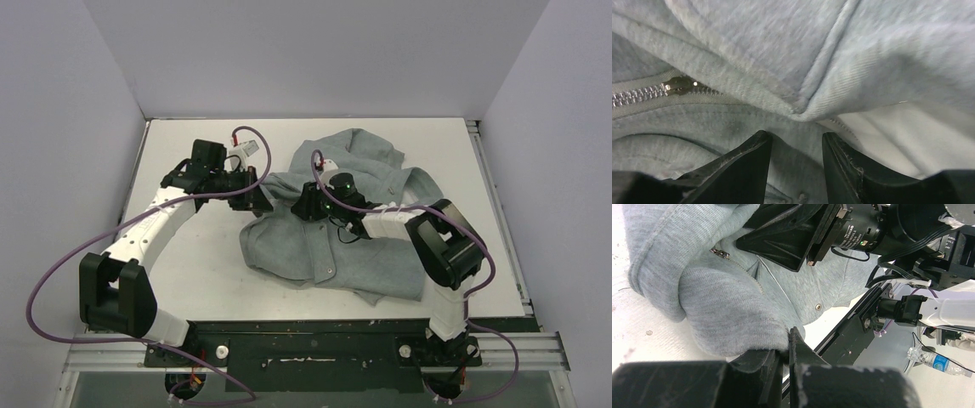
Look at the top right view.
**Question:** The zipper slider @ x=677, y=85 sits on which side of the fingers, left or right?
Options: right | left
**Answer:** left

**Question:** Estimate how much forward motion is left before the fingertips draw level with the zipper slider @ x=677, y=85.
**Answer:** 5 millimetres

